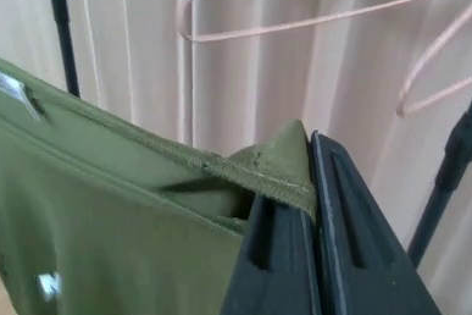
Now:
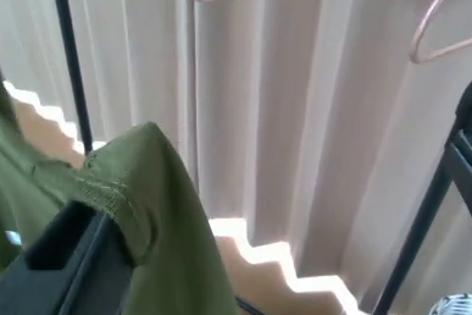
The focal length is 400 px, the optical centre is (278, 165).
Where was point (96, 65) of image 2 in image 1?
[97, 90]
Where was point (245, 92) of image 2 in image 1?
[243, 118]
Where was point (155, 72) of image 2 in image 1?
[155, 98]
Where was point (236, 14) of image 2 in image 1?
[234, 44]
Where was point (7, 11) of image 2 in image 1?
[11, 36]
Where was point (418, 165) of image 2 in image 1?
[412, 192]
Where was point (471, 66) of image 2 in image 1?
[461, 98]
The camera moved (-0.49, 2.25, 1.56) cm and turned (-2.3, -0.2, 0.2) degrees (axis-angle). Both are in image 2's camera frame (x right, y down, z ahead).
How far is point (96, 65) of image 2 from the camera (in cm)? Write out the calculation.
In image 1: (97, 90)
Lens distortion: small
Without the rotation = (97, 90) rotated by (2.3, 0.2, -0.2) degrees = (97, 74)
Disparity in y = 74 - 65 = 9 px, too small to triangulate
Depth by eye ≈ 108.2 cm
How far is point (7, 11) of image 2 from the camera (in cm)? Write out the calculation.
In image 1: (11, 36)
Lens distortion: small
Without the rotation = (11, 36) rotated by (2.3, 0.2, -0.2) degrees = (9, 19)
Disparity in y = 19 - 11 = 8 px, too small to triangulate
Depth by eye ≈ 117.6 cm
